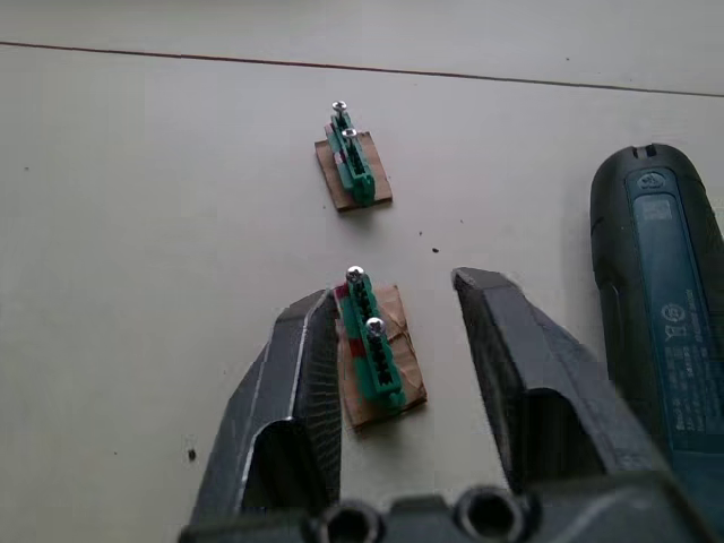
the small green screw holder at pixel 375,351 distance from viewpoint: 13.8 cm
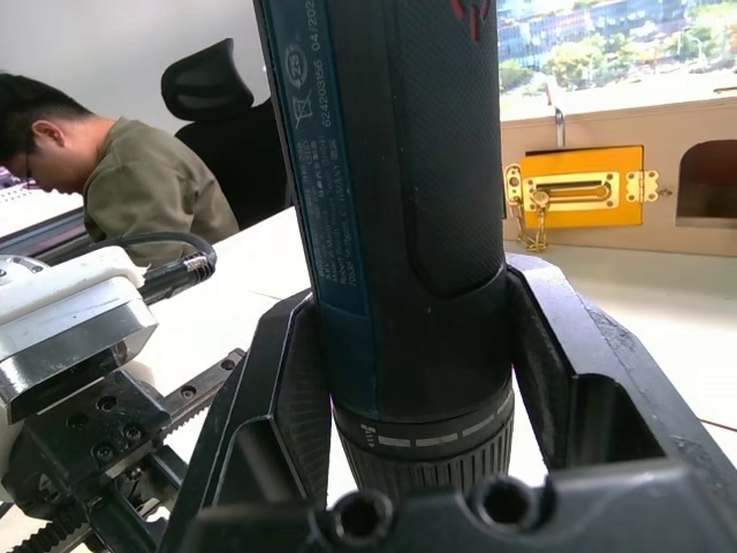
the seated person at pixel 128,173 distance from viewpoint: 85.2 cm
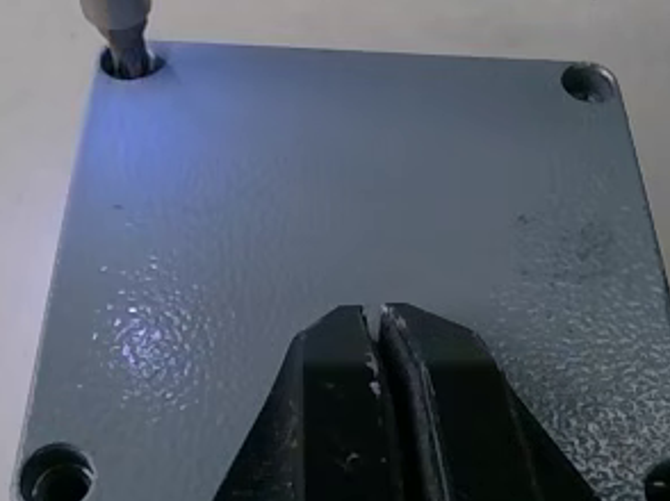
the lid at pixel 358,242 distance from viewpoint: 11.6 cm
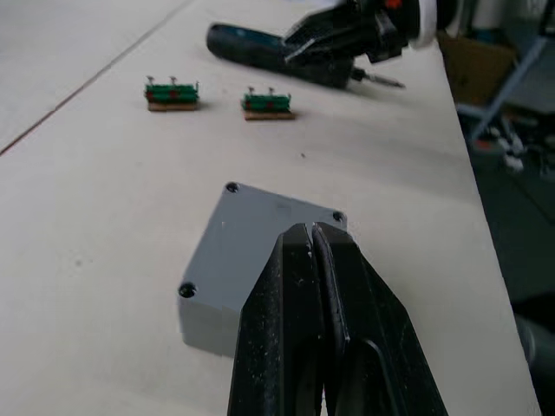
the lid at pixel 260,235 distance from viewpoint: 17.5 cm
